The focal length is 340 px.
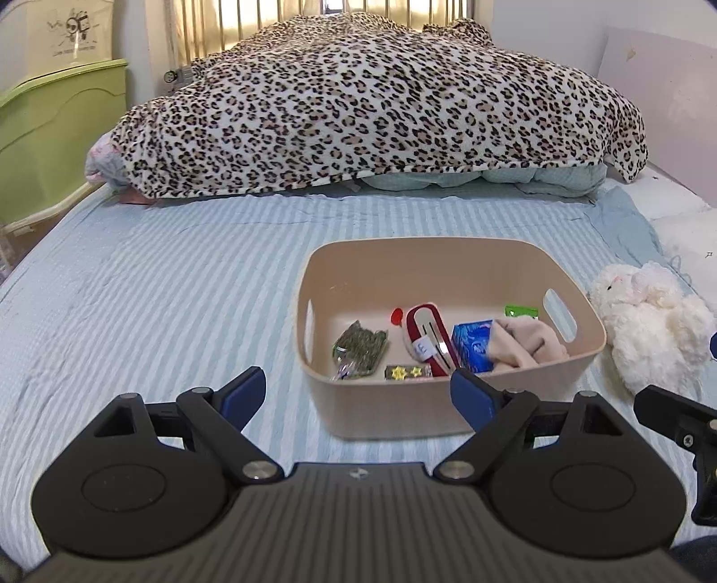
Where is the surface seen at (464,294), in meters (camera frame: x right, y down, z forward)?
(0.141, 0.004, 0.437)

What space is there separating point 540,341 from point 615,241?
0.556 m

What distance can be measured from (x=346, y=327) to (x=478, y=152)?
511mm

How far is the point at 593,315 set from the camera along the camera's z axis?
0.285 metres

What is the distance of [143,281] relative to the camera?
502mm

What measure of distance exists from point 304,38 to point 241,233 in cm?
97.1

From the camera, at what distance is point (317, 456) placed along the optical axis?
0.300m

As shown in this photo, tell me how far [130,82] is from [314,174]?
3.809 feet

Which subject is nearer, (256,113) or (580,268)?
(580,268)

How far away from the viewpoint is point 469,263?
415mm

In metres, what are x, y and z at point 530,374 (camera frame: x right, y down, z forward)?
(0.138, 0.067, 0.241)

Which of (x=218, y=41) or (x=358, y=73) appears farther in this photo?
(x=218, y=41)

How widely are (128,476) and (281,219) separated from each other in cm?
65.1

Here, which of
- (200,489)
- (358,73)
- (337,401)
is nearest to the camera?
(200,489)

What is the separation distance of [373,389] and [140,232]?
68.2 cm

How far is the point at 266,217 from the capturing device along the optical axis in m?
0.669

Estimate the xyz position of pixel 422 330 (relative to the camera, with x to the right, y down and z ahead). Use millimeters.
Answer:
(71, 45, 378)

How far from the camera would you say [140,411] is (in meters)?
0.076

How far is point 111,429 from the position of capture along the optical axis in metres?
0.069

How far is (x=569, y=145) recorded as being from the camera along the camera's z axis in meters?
0.628

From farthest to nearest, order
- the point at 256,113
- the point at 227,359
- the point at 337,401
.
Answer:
the point at 256,113 → the point at 227,359 → the point at 337,401

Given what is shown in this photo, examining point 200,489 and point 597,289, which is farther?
point 597,289

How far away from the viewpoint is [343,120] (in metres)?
0.636
